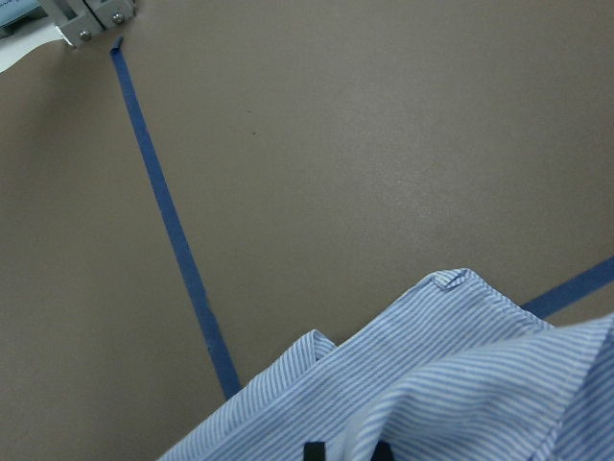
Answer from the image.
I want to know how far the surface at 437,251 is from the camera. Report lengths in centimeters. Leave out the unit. 23.6
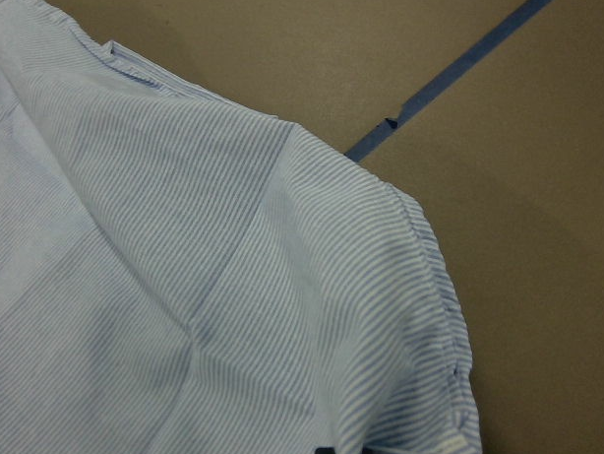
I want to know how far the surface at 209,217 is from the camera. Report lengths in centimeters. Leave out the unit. 22.9
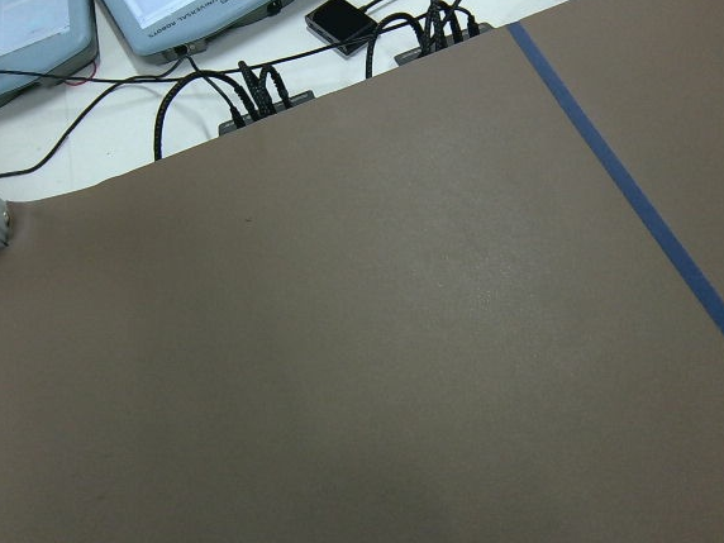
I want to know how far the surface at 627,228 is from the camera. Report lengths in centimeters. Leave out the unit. 31.7
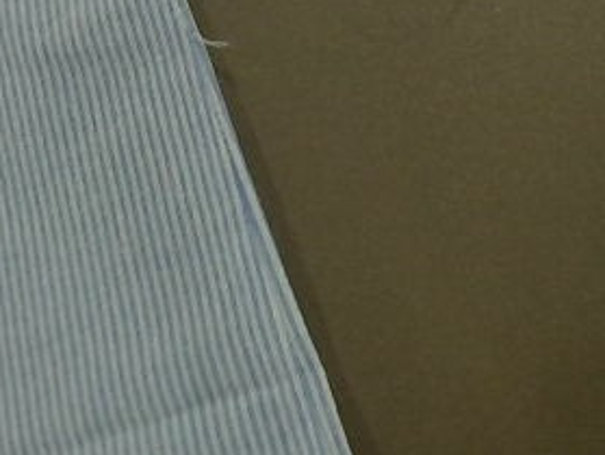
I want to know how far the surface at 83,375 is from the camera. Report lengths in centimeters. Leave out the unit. 21.9
